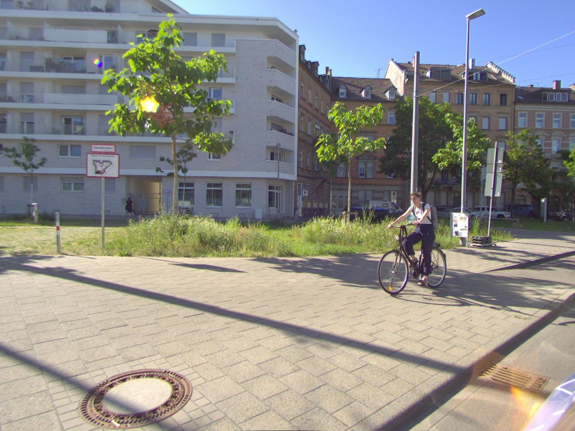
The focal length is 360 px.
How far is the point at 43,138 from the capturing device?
3249 cm

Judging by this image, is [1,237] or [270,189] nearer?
[1,237]

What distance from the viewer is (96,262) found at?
727cm

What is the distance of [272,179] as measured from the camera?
35.9 metres

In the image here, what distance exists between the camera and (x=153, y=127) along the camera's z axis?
9350 millimetres

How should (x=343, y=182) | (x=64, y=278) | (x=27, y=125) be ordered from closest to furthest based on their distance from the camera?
(x=64, y=278), (x=27, y=125), (x=343, y=182)

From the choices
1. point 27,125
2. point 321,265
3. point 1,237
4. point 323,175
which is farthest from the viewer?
point 323,175

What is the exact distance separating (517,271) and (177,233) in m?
9.13

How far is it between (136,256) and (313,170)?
35.6 meters

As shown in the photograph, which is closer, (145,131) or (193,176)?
(145,131)

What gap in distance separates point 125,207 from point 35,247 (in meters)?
21.1

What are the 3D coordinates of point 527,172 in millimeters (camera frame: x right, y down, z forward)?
(22262, -3850, 33544)

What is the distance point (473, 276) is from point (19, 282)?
8.32 meters

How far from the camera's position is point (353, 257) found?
9231 millimetres

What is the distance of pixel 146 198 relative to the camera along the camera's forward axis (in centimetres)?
3514

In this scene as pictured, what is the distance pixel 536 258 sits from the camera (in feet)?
36.5

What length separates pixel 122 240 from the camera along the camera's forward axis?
31.4ft

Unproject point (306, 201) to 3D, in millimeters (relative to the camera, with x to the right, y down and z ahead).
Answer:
(2172, -1581, 40900)

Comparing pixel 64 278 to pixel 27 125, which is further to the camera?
pixel 27 125

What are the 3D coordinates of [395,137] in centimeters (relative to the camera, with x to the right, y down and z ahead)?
(1072, -744, 3555)

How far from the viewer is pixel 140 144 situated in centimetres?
3345

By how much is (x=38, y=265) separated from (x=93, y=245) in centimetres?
285

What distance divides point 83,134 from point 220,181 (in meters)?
13.2
